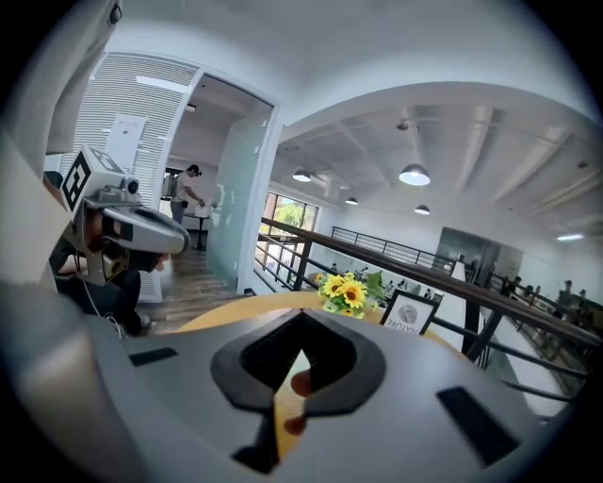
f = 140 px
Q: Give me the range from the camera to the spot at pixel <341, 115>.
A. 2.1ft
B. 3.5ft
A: B
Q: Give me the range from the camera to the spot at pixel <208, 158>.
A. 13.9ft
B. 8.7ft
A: B
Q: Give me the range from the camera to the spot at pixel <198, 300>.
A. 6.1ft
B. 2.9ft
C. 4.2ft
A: C
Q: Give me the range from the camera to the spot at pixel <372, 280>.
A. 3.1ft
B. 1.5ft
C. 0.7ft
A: B
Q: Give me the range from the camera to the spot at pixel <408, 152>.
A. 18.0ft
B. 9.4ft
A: B
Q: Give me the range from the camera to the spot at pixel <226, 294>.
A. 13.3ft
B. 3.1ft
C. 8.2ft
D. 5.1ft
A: D
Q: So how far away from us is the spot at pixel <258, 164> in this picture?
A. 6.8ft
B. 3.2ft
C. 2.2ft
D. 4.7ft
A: D
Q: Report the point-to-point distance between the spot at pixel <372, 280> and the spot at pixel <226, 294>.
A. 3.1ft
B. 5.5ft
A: B
